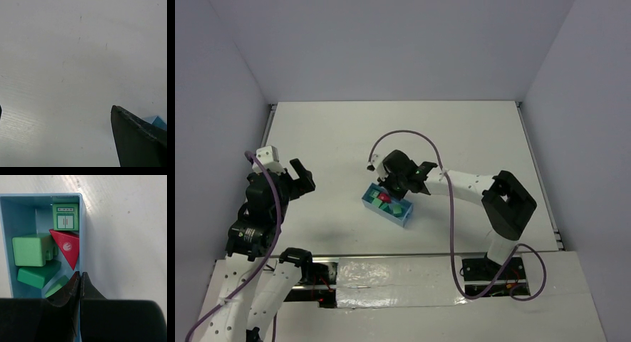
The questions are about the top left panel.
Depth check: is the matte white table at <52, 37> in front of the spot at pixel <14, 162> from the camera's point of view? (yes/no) No
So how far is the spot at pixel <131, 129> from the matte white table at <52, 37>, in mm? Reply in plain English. The vector from the spot at pixel <131, 129> to the matte white table at <52, 37> has a length of 358 millimeters.
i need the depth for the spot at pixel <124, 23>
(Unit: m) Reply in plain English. Relative to the camera, the spot at pixel <124, 23> sits at a depth of 0.501 meters.
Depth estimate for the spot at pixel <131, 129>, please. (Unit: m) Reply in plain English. From the viewpoint of this photo, the spot at pixel <131, 129> is 0.107 meters away.
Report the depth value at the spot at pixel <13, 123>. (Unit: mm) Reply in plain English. The depth of the spot at pixel <13, 123> is 358 millimeters.
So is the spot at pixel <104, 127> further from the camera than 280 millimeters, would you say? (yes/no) Yes
